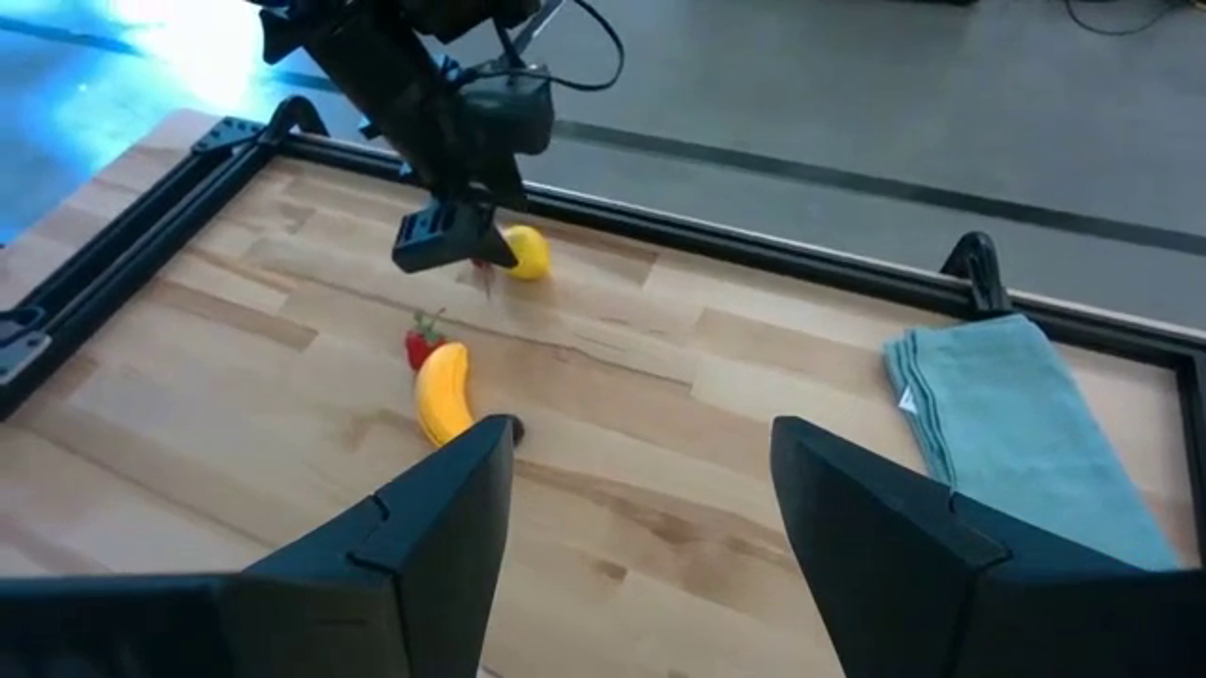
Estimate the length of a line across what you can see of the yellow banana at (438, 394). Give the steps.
Real size ≈ 3.4 cm
Opposite edges: (417, 396), (464, 393)
Apparent size = √((464 − 417)² + (396 − 393)²) = 47 px
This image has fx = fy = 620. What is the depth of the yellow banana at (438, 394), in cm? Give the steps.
Depth = focal length × real size / apparent size = 620 × 3.4 / 47 = 44.9 cm
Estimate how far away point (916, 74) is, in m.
2.110
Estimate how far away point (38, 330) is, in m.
0.528
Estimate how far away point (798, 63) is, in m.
2.196
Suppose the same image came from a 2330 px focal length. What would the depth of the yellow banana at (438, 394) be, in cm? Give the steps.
Depth = focal length × real size / apparent size = 2330 × 3.4 / 47 = 168.6 cm
